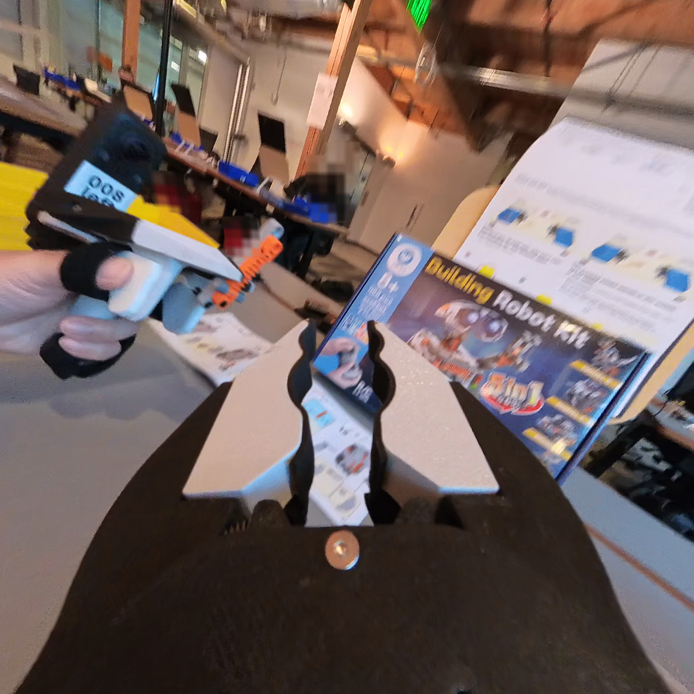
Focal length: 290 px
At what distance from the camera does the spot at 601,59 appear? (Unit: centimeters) 303.8 cm
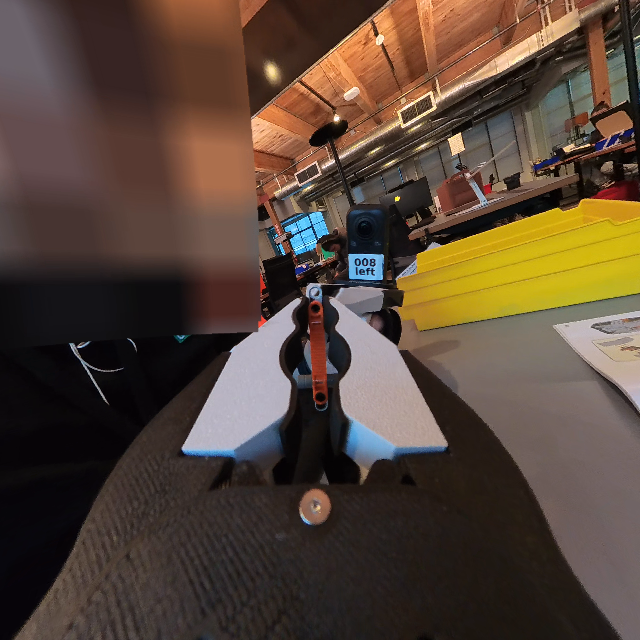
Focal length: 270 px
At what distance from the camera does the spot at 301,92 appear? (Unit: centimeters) 422.4 cm
